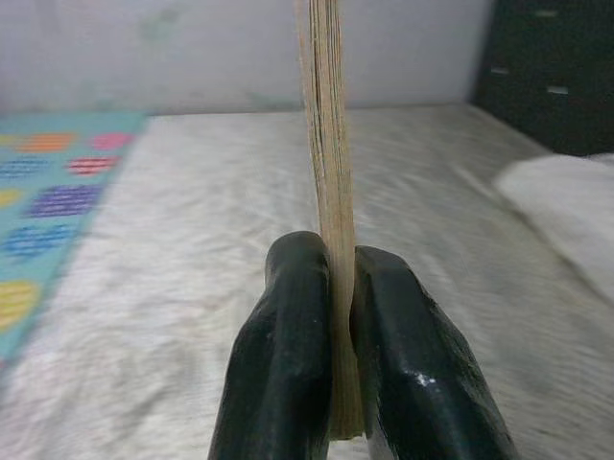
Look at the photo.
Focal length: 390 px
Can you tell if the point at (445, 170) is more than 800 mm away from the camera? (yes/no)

Yes.

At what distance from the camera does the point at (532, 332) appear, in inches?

Around 23.3 in.

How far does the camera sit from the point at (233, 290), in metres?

The depth is 0.653 m.

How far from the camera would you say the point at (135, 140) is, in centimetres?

Maybe 116.1 cm.

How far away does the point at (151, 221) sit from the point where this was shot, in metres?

About 0.821 m.

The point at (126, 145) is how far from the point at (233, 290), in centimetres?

Best guess: 71.4 cm.

